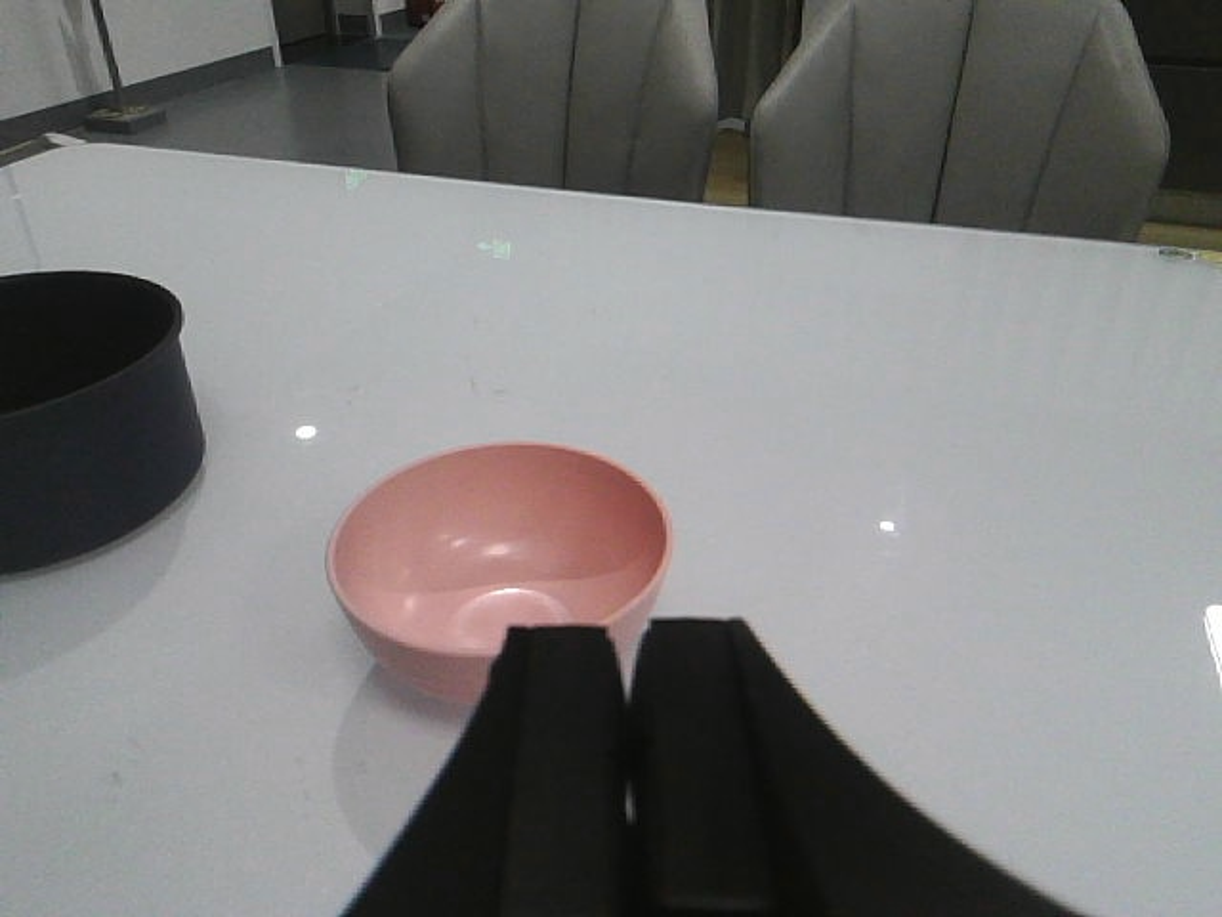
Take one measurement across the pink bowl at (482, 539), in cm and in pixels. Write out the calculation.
Physical span ≈ 12.9 cm
Opposite edges: (347, 614), (662, 510)
Apparent span = √((662 - 347)² + (614 - 510)²) = 332 px
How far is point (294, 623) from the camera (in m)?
0.411
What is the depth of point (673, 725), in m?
0.089
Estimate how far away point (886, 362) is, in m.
0.622
